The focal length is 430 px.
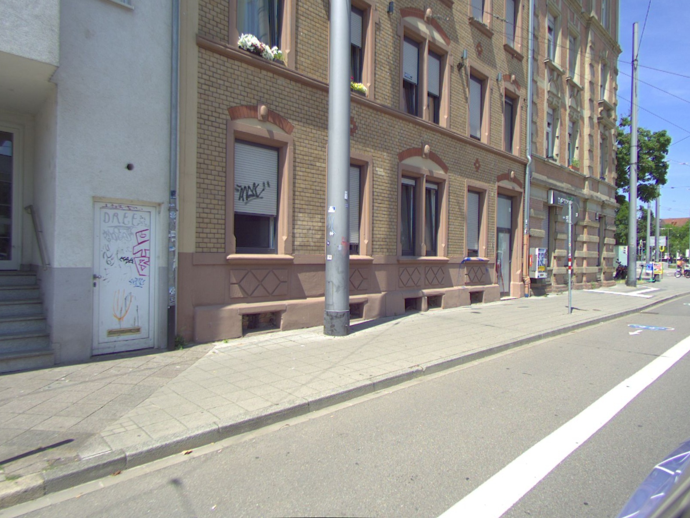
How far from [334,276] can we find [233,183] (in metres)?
2.27

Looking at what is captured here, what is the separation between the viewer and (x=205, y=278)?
670cm

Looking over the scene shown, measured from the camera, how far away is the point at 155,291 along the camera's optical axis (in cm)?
629

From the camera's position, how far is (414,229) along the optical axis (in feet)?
35.7

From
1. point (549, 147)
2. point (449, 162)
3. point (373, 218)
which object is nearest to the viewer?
point (373, 218)

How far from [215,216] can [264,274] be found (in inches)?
51.5

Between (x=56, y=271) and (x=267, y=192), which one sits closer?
(x=56, y=271)

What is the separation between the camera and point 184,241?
6.46 m

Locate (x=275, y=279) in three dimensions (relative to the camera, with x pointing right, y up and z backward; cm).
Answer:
(-125, -35, -764)

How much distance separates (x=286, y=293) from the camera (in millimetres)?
7830

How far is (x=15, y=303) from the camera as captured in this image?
5.51 metres

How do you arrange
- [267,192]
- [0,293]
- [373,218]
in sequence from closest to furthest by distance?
[0,293], [267,192], [373,218]

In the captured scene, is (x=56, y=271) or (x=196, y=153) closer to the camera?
(x=56, y=271)

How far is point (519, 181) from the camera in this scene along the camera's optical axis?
47.9ft

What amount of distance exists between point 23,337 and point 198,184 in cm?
304

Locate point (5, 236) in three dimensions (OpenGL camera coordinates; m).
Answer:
(-5.26, 0.33, -6.39)

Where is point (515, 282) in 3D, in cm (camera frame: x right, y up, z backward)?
(580, -76, -1496)

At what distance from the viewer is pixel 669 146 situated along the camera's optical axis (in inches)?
1129

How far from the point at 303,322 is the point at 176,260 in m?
2.66

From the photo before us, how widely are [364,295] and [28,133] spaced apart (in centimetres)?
658

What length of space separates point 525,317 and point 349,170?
568cm

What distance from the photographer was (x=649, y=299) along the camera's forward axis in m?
15.7

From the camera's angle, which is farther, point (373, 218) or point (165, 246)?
point (373, 218)
